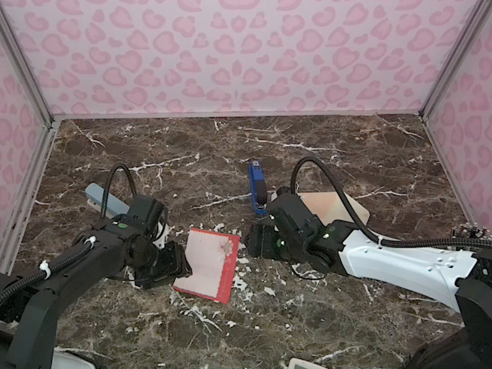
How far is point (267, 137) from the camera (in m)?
1.182
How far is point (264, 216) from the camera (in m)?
1.006
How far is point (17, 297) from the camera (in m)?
0.476
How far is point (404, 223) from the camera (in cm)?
98.9
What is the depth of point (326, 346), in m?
0.812
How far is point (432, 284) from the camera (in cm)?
49.7
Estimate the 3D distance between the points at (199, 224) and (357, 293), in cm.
39.3
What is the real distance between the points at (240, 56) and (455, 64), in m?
0.588
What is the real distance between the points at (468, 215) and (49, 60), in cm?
121.3
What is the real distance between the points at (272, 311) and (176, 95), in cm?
66.8
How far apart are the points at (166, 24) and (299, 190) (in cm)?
56.0
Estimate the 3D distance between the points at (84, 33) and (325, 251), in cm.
81.9
